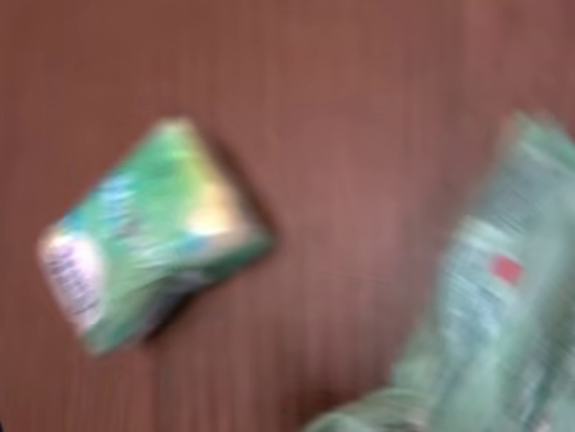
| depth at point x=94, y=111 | 24.4 cm |
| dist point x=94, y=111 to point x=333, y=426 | 17.0 cm |
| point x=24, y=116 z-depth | 26.2 cm |
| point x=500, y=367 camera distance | 13.0 cm |
